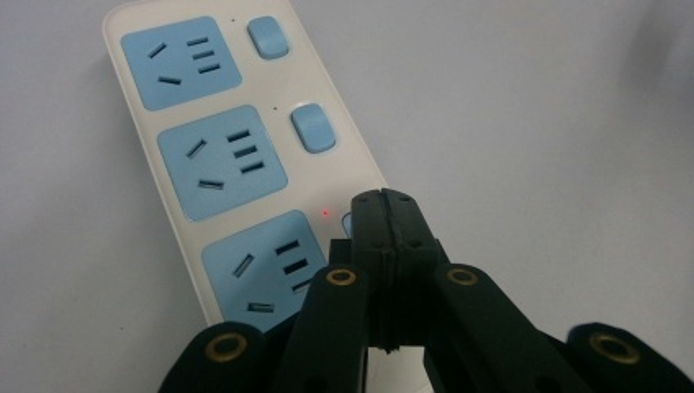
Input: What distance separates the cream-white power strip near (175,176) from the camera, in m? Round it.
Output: about 0.11 meters
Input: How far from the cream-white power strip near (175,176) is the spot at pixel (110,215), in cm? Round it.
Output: about 4 centimeters
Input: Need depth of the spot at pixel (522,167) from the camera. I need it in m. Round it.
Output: about 0.17 meters
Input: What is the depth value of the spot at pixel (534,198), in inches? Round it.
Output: about 7 inches
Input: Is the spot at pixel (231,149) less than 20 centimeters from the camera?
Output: yep
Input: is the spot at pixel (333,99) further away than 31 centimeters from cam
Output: nope
